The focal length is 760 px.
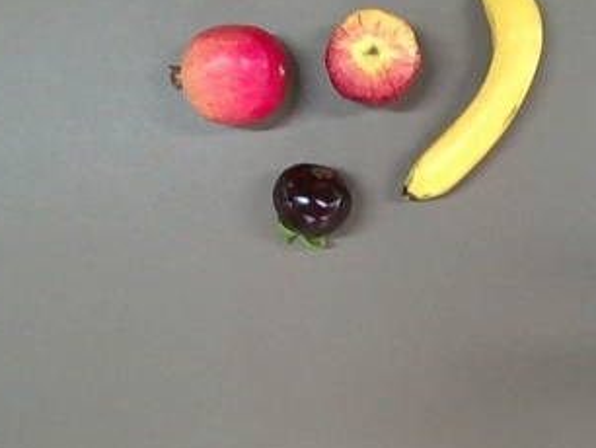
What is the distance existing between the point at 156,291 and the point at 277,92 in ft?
0.666

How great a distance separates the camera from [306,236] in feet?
1.972

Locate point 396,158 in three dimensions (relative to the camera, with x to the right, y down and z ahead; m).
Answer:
(0.081, -0.053, 0.619)

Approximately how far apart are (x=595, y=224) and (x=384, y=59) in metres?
0.221

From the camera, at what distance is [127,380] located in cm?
66.8

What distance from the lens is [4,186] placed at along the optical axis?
0.667 metres

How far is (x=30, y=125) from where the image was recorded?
65.9cm

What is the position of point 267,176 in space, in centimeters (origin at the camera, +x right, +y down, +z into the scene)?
(-2.3, -3.8, 63.5)

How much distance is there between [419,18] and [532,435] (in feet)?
1.184

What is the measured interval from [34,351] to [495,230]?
1.347 ft

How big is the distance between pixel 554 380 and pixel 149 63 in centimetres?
42.7

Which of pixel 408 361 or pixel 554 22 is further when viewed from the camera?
pixel 408 361

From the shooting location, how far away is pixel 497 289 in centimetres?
61.6

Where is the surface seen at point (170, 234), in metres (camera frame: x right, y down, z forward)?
(-0.105, 0.010, 0.651)

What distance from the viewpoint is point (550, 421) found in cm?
61.9

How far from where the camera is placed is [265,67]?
0.568 metres

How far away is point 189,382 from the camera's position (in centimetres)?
66.0

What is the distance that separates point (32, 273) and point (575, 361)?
46.9 cm

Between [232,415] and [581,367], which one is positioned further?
[232,415]

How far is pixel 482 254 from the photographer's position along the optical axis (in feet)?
2.020
